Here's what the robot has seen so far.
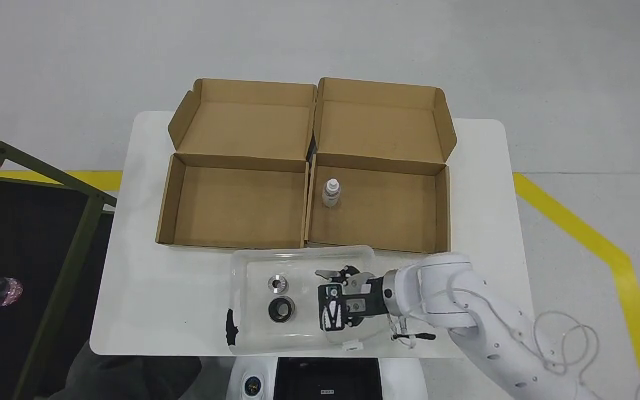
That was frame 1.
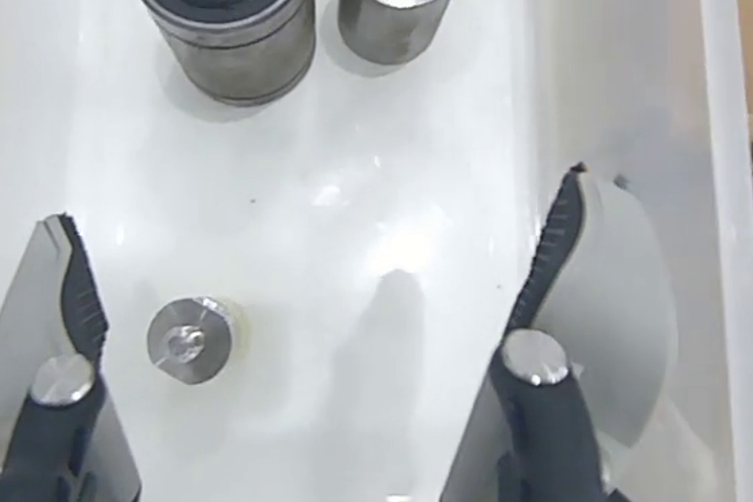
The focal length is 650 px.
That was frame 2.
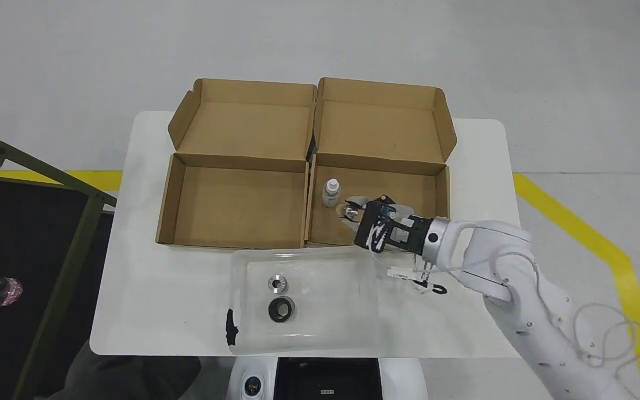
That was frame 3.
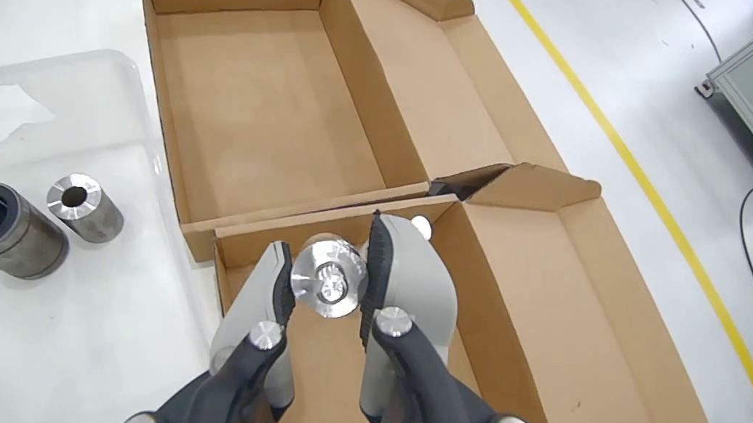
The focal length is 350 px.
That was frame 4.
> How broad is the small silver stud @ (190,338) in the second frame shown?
0.027 metres
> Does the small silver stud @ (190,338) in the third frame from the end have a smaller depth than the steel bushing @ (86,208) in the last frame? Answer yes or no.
Yes
